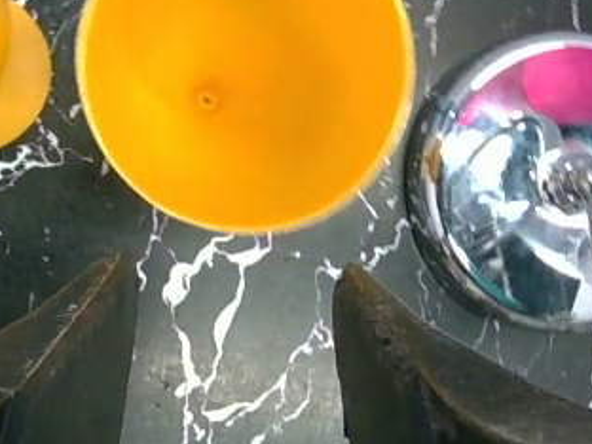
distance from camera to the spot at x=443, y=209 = 35 centimetres
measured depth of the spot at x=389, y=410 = 9 centimetres
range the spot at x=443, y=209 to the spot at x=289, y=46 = 14 centimetres
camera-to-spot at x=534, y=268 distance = 35 centimetres
